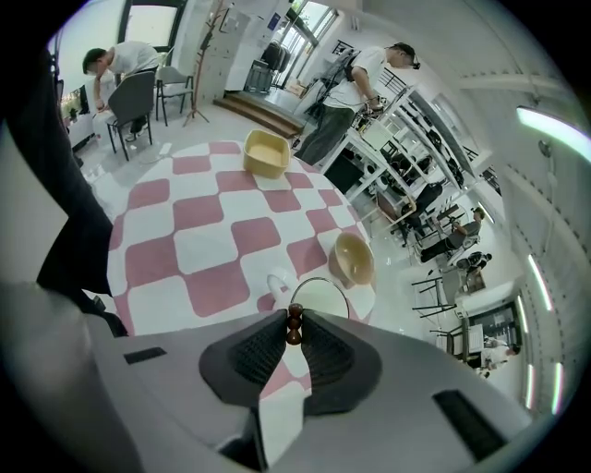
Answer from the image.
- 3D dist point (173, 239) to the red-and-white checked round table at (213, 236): 6.7 cm
